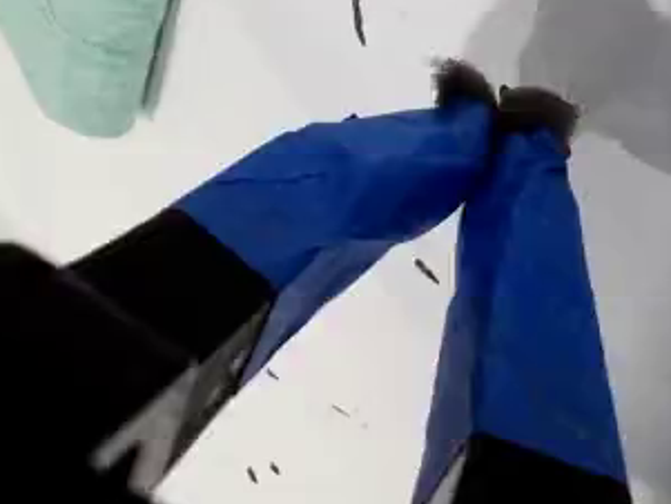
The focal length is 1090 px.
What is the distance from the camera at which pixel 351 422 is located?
22.1cm

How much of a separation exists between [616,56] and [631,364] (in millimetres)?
50

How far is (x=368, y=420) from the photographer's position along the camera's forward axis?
0.22 m

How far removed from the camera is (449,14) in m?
0.17

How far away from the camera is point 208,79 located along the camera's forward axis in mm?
216

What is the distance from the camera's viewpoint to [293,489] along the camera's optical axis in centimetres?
24.5

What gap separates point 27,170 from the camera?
0.937 ft

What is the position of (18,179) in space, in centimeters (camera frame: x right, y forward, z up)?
(-7.9, 29.2, 1.9)

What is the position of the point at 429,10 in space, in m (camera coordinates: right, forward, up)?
(0.014, 0.168, 0.038)

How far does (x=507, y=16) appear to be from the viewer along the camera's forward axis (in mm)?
158

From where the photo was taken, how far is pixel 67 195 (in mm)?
276

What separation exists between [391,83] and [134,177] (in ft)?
0.29

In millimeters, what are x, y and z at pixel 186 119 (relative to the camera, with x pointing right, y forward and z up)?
(-30, 227, 27)

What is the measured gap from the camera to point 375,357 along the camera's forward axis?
0.21 metres
